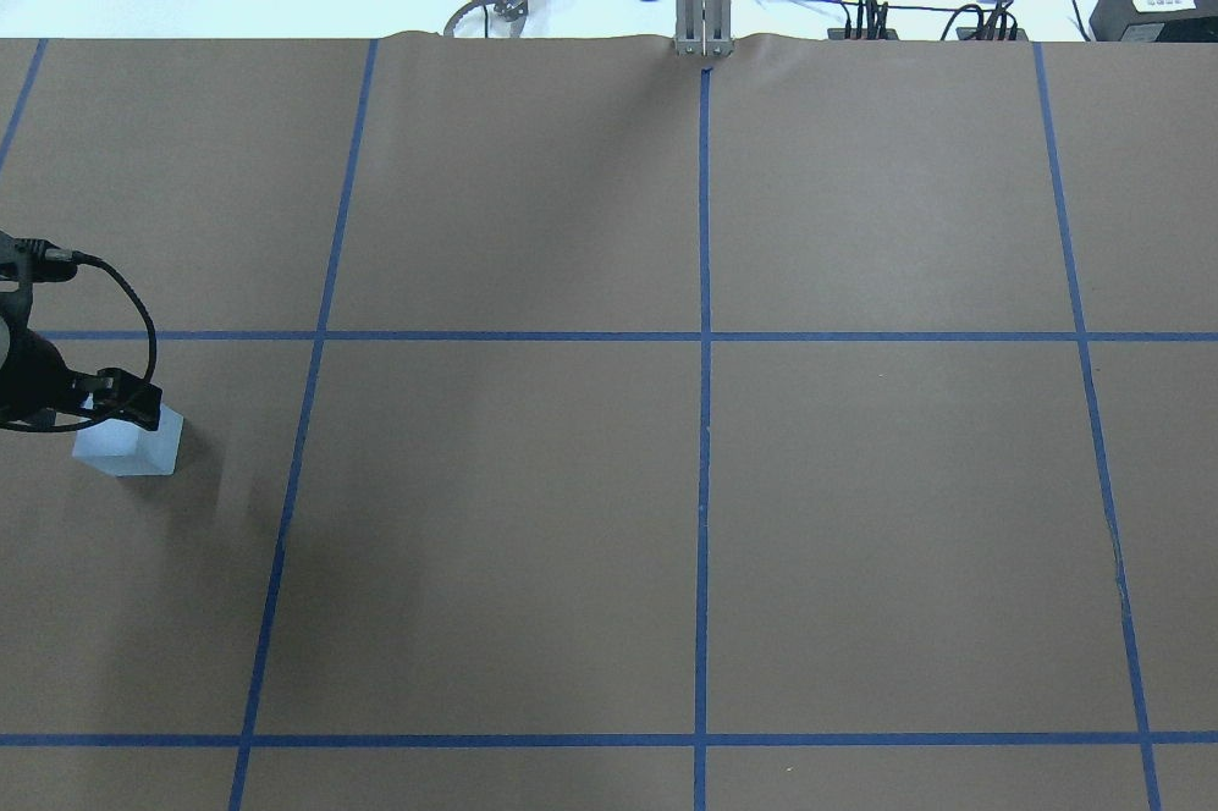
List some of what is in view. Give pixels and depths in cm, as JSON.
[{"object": "grey metal clamp", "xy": [513, 12], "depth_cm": 118.5}]
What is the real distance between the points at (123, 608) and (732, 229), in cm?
70.4
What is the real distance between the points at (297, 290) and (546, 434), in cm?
31.9
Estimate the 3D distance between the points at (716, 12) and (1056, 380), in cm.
56.1
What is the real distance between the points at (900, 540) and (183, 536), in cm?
68.8
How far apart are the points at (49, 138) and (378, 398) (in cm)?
53.2
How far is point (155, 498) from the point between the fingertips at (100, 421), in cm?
9.6
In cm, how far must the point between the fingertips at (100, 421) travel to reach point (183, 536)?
12.8
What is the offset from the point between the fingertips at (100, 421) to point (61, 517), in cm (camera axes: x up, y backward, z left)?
-9.1, -5.7, 7.9
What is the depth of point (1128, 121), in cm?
100.9
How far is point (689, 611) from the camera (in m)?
0.795
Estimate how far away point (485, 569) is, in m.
0.813
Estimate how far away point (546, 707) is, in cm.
76.6
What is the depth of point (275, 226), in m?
0.939
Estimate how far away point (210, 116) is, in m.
0.991
